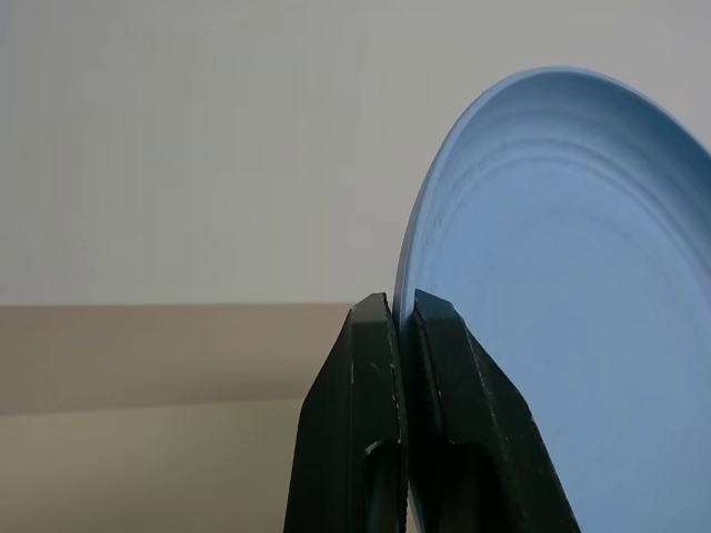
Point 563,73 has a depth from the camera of 6 in.
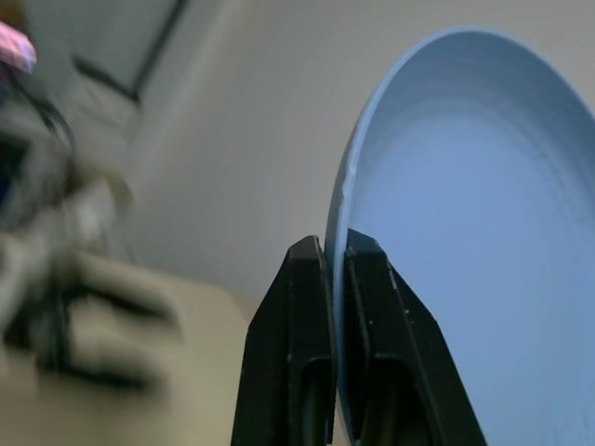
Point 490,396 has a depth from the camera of 5 in.
